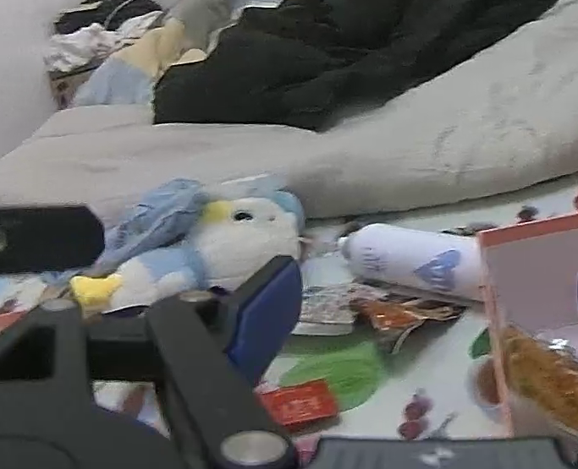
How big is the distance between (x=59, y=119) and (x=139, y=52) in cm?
34.1

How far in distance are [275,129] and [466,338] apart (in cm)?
44.6

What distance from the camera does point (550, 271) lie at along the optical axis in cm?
47.9

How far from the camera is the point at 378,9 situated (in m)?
0.952

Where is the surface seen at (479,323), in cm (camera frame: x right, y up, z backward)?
(17.0, -8.4, -55.3)

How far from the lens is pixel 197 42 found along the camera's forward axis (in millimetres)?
1544

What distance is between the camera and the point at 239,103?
3.061 ft

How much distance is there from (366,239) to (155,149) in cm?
42.8

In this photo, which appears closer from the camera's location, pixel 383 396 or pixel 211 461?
pixel 211 461

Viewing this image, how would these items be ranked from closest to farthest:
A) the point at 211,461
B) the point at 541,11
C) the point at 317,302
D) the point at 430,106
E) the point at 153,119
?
the point at 211,461 → the point at 317,302 → the point at 430,106 → the point at 541,11 → the point at 153,119

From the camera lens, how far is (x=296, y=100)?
0.865 m

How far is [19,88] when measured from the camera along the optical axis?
1.805 m

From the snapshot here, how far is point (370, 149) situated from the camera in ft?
2.429

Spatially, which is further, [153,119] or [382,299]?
[153,119]

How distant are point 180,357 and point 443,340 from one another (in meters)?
0.499

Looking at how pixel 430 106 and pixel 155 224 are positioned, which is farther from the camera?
pixel 430 106

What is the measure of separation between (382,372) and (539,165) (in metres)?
0.310

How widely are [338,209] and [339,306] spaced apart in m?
0.196

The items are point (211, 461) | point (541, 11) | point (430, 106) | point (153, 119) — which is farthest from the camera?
point (153, 119)

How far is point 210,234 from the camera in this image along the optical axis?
0.639 meters

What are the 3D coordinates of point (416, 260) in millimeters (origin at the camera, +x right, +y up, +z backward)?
(120, -26, -589)

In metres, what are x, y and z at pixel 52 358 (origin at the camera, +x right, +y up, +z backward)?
(-0.033, -0.018, -0.082)

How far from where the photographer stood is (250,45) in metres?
0.924
